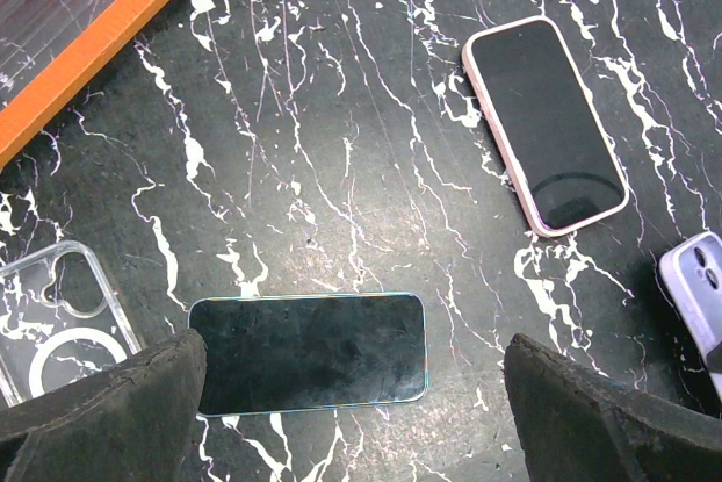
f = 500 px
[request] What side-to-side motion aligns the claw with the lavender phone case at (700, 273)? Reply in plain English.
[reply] The off-center distance of the lavender phone case from the gripper centerline is 0.234 m to the right.
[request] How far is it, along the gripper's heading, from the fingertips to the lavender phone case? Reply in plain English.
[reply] Counting only the direction the gripper points, the lavender phone case is ahead of the jaw tips by 0.141 m.
